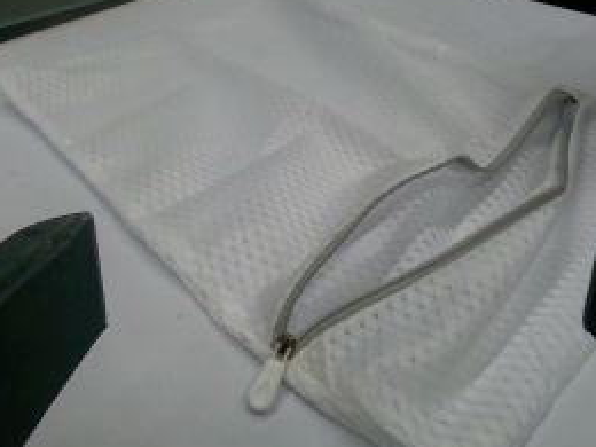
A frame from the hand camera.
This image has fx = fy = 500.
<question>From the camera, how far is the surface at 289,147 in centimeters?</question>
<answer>30.0 cm</answer>
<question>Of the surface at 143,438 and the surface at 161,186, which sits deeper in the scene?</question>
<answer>the surface at 161,186</answer>
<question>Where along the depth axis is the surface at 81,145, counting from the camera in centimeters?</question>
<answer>31.0 cm</answer>
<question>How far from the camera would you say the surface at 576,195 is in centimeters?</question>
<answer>26.8 cm</answer>
